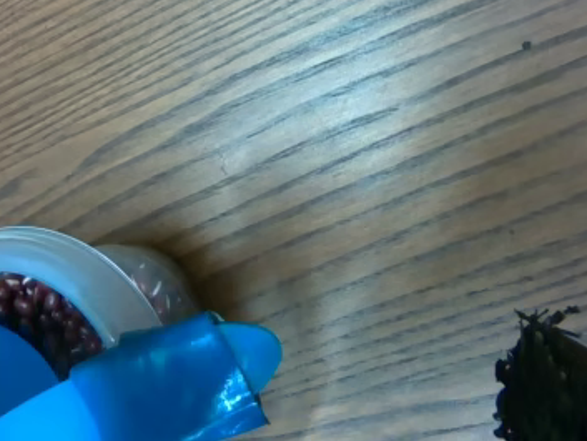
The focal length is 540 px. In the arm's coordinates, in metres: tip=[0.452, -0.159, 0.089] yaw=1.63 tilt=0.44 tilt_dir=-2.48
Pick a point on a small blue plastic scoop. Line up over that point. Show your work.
Small blue plastic scoop: pixel (160, 396)
Spot straight below the gripper: (325, 235)
Error right in the picture ≈ -0.023 m
Error up in the picture ≈ -0.018 m
Picture right, in the arm's axes = (cos(yaw), sin(yaw)) = (cos(1.63), sin(1.63)) = (-0.059, 0.998)
Picture up, in the arm's axes = (-sin(yaw), cos(yaw)) = (-0.998, -0.059)
Move = error right · picture right + error up · picture up = -0.023 · (-0.059, 0.998) + (-0.018) · (-0.998, -0.059) = (0.019, -0.022) m
Target = tip + move = (0.452, -0.159) + (0.019, -0.022) = (0.471, -0.181) m
Length of the move = √(0.019² + (-0.022)²) = 0.029 m
Already lined up (within 0.02 m)? 0.029 ≥ 0.02, so no
